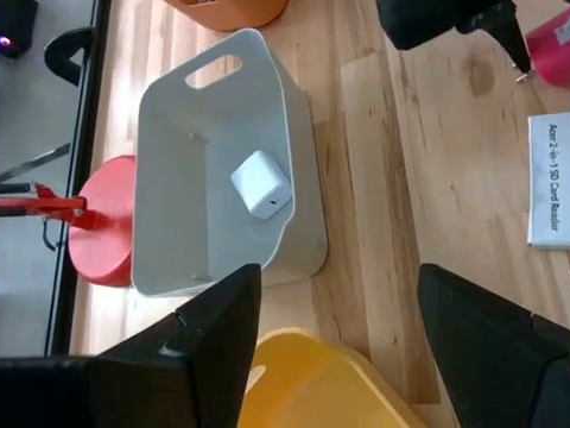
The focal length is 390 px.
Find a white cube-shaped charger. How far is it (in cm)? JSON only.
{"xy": [258, 177], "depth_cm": 32.8}
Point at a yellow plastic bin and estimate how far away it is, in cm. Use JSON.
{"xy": [318, 388], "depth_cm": 28.3}
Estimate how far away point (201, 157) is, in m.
0.399
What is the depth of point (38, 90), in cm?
289.5
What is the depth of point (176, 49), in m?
0.487
